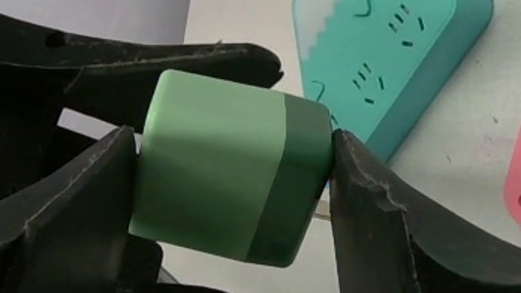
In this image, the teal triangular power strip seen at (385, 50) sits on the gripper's right.
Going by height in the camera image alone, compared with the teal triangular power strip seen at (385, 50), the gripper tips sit lower.
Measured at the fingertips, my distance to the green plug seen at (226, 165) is 17mm.
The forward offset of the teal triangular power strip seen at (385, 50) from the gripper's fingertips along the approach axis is 141mm.
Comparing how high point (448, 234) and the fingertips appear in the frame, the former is lower.
